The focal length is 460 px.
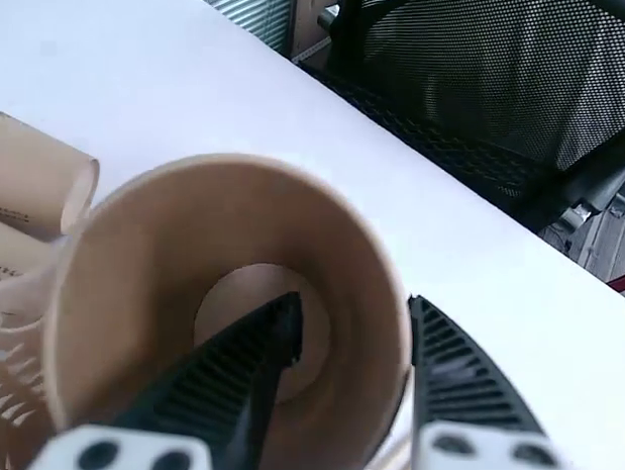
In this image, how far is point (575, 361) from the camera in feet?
1.10

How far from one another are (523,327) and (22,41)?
0.42m

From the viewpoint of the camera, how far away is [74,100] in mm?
320

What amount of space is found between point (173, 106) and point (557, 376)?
0.34 m

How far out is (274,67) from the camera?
0.38 metres

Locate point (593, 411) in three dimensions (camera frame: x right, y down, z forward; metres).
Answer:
(0.194, 0.122, 0.320)

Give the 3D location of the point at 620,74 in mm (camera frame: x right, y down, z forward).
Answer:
(318, -166, 473)

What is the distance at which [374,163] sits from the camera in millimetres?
369

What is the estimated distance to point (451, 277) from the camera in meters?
0.34

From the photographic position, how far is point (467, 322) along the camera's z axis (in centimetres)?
32.6

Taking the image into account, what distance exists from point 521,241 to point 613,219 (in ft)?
4.14

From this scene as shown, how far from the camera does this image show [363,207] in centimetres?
34.8

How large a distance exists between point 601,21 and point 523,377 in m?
0.37

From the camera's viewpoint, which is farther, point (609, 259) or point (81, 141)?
point (609, 259)

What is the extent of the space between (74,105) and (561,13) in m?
0.47

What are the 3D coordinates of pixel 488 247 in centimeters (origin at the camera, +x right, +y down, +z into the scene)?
(13.7, 0.9, 35.9)

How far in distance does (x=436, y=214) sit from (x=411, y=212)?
21 mm

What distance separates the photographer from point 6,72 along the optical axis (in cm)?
31.6

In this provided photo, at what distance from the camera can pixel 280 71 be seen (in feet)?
1.25

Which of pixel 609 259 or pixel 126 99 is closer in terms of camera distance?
pixel 126 99
